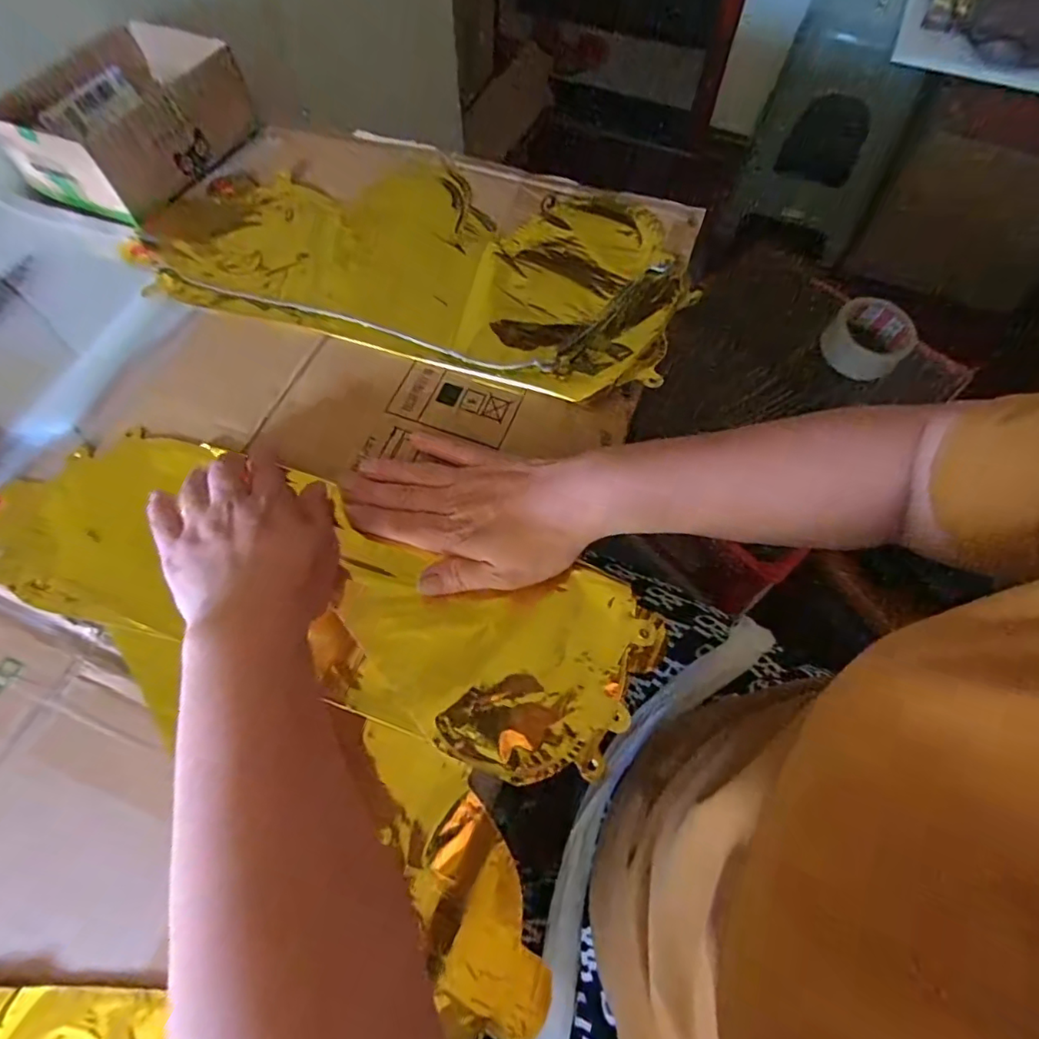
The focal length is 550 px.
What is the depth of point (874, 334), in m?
0.696
